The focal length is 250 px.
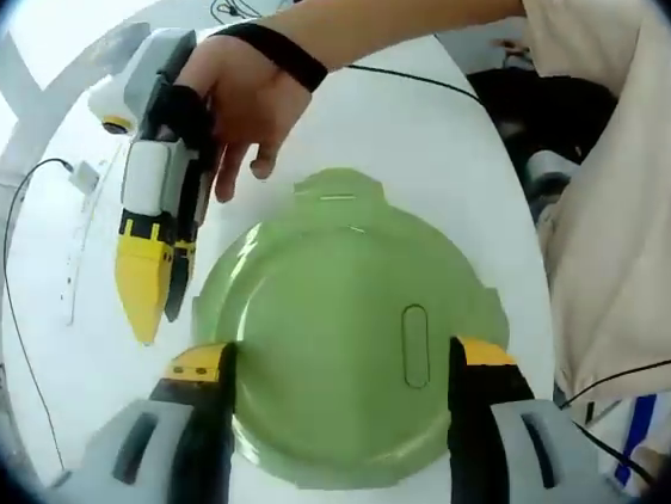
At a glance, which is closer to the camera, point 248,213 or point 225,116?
point 225,116

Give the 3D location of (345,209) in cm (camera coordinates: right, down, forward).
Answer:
(0.5, -2.3, 13.4)

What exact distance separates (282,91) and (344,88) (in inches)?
7.59

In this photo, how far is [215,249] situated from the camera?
0.697ft

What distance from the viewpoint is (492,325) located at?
0.382 feet

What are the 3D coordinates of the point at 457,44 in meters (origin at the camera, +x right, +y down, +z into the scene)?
(0.444, -0.756, 0.606)

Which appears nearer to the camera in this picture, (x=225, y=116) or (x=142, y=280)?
(x=142, y=280)

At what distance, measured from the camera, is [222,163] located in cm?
16.0

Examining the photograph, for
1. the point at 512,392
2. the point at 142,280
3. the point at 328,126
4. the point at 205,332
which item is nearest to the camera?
the point at 512,392

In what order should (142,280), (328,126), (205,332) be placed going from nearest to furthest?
(142,280) < (205,332) < (328,126)

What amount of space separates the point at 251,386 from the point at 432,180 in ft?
0.751

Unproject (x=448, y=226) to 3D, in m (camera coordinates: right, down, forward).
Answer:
(0.103, -0.023, 0.213)

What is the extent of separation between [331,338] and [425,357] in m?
0.049

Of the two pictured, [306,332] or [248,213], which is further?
[248,213]

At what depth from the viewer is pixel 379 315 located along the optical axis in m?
0.121

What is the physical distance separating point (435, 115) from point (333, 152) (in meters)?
0.142

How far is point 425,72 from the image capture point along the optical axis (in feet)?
0.971

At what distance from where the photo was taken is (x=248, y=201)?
22.7cm

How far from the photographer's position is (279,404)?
10.8 cm

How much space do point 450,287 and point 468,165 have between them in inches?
7.04

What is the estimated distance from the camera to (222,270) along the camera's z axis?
0.406 feet

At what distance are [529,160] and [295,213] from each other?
21.36 inches

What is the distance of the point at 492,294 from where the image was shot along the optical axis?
0.400 feet
